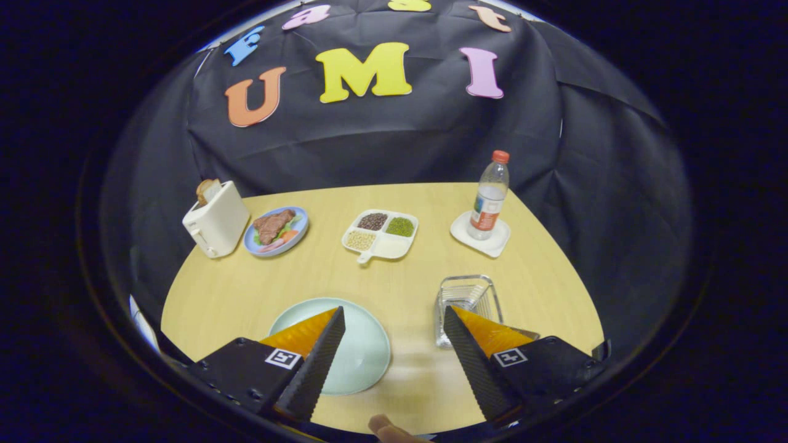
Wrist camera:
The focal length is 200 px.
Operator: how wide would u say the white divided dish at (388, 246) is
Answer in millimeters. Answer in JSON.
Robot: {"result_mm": 175}
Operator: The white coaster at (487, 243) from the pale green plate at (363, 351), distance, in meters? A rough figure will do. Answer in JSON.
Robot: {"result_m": 0.36}
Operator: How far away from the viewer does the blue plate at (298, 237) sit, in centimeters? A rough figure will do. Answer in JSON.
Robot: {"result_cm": 43}
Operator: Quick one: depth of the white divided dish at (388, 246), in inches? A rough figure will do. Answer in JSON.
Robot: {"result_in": 17}
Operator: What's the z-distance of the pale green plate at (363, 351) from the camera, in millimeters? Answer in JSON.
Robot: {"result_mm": 233}
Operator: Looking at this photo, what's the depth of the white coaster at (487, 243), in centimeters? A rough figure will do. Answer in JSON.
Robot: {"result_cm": 43}
